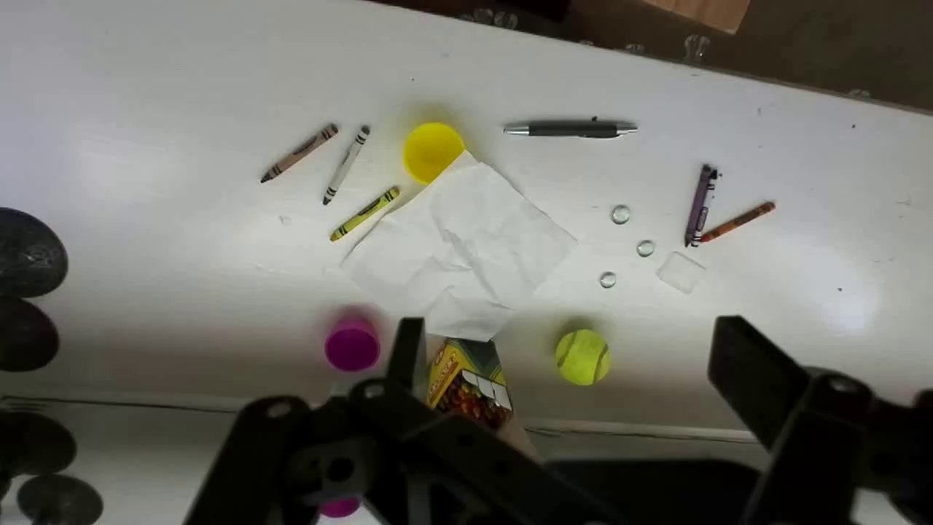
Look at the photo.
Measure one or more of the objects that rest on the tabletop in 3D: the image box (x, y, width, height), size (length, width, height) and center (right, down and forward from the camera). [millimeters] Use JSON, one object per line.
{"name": "yellow plastic cup", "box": [403, 122, 62, 63], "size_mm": [58, 46, 26], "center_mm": [-36, -111, 522]}
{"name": "green tennis ball", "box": [555, 330, 55, 56], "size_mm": [61, 60, 35], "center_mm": [138, 109, 639]}

